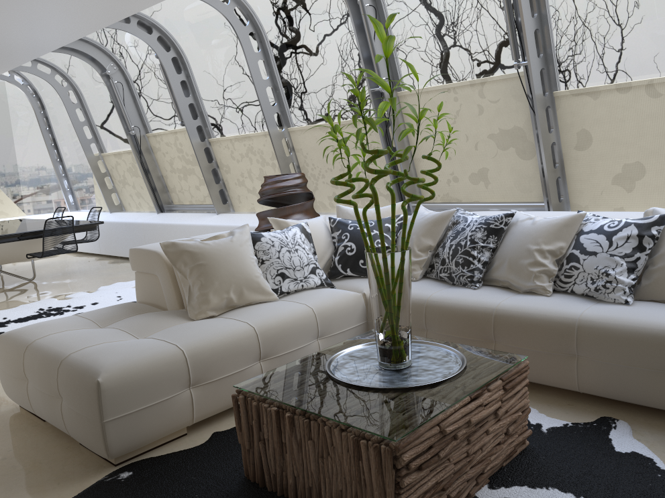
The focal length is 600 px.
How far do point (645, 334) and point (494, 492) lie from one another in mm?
1096

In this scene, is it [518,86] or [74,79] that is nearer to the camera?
[518,86]

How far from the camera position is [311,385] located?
247 cm

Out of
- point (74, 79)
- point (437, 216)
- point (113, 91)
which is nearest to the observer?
point (437, 216)

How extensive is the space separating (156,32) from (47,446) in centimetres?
560

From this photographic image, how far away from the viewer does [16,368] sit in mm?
3329

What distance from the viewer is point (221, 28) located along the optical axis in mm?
6750

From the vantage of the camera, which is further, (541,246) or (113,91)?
(113,91)

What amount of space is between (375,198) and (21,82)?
9.93 meters

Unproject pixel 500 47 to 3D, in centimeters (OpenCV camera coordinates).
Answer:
(136, -164, 484)

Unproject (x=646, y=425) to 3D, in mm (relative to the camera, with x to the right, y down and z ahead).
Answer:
(1468, 828, 2795)

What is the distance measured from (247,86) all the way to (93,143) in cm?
416

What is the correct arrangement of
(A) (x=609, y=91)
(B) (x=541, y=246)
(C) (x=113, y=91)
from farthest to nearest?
(C) (x=113, y=91)
(A) (x=609, y=91)
(B) (x=541, y=246)

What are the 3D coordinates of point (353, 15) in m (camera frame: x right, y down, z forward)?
(0.18, -2.07, 5.26)

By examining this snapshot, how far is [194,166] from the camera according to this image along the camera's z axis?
8317mm

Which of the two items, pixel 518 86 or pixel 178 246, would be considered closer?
pixel 178 246

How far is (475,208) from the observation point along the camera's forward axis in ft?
18.0

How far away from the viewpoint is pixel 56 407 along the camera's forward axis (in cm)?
301

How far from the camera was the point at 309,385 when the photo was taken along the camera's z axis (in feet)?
8.12

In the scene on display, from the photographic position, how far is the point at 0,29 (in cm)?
602

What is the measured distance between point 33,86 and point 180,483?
9800 mm

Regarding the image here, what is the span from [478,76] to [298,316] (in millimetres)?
2820

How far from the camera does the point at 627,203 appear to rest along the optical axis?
4674 millimetres
